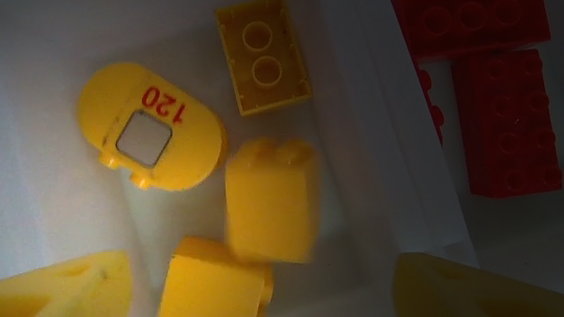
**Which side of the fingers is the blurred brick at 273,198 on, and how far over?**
0.4 centimeters right.

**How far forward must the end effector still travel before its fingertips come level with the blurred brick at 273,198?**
6.0 centimeters.

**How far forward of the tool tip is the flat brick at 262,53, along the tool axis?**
10.4 centimeters.

